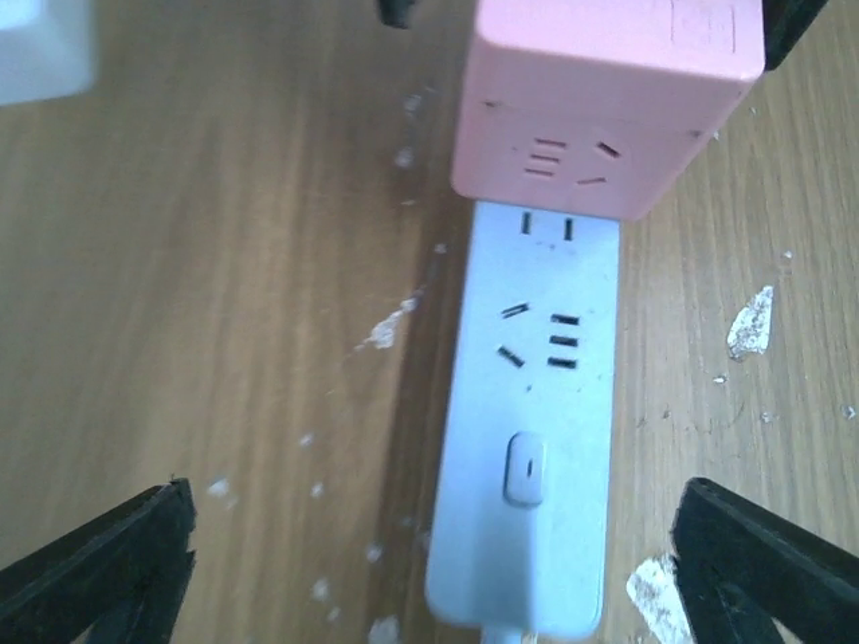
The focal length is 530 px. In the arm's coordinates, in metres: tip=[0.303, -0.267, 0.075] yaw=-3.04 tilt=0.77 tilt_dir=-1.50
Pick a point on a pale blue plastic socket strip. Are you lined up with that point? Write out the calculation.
Pale blue plastic socket strip: at (537, 403)
Spot straight below the gripper: (427, 512)
Gap right in the image ~ 0.029 m
Gap up in the image ~ 0.027 m
Image right, in the arm's axes = (cos(yaw), sin(yaw)) = (cos(-3.04), sin(-3.04)) = (-0.995, -0.101)
Image up, in the arm's axes = (-sin(yaw), cos(yaw)) = (0.101, -0.995)
Move = gap right * image right + gap up * image up = 0.029 * (-0.995, -0.101) + 0.027 * (0.101, -0.995) = (-0.026, -0.030) m
Target = tip + move = (0.303, -0.267) + (-0.026, -0.030) = (0.277, -0.297) m
Distance to move = sqrt((-0.026)**2 + (-0.030)**2) = 0.040 m
Lined up (within 0.02 m)? 0.040 >= 0.02, so no
